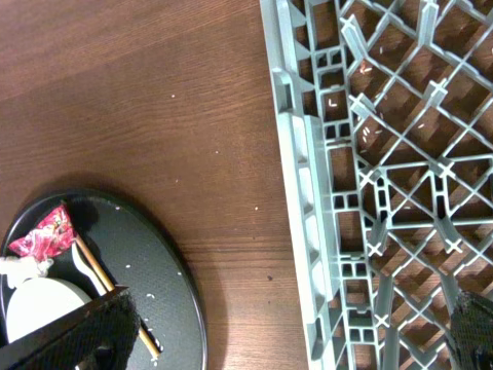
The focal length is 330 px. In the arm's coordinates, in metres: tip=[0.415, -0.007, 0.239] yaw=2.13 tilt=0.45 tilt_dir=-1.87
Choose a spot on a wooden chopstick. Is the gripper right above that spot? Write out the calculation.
Wooden chopstick: pixel (92, 261)
Where the gripper would land: (370, 199)
Gap right in the picture ≈ -0.361 m
Gap up in the picture ≈ -0.102 m
Picture right, in the arm's axes = (cos(yaw), sin(yaw)) = (cos(2.13), sin(2.13)) = (-0.531, 0.848)
Picture up, in the arm's axes = (-sin(yaw), cos(yaw)) = (-0.848, -0.531)
Move = gap right · picture right + gap up · picture up = -0.361 · (-0.531, 0.848) + (-0.102) · (-0.848, -0.531) = (0.278, -0.252) m
Goal = tip + move = (0.415, -0.007) + (0.278, -0.252) = (0.693, -0.259) m
Distance to move = √(0.278² + (-0.252)²) = 0.375 m
Lined up (within 0.02 m)? 0.375 ≥ 0.02, so no
